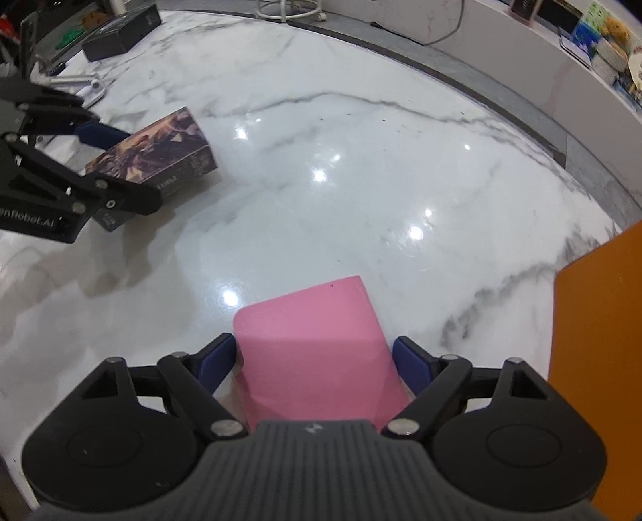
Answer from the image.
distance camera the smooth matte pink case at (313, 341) 13.4 centimeters
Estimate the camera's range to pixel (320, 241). 18.2 centimeters
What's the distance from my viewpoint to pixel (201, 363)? 9.9 centimeters
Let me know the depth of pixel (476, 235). 18.4 centimeters
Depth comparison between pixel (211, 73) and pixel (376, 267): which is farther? pixel (211, 73)
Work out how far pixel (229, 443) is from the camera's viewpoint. 5.1 centimeters
